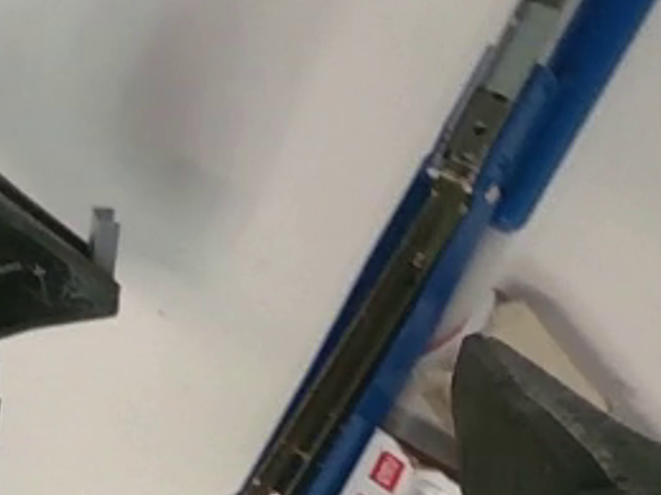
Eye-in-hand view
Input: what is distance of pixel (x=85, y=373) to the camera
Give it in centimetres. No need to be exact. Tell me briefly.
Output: About 41 cm.
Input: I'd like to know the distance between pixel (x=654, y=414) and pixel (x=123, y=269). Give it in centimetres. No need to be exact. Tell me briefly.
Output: Roughly 20 cm.
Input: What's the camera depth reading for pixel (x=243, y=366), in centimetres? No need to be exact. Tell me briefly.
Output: 38 cm.
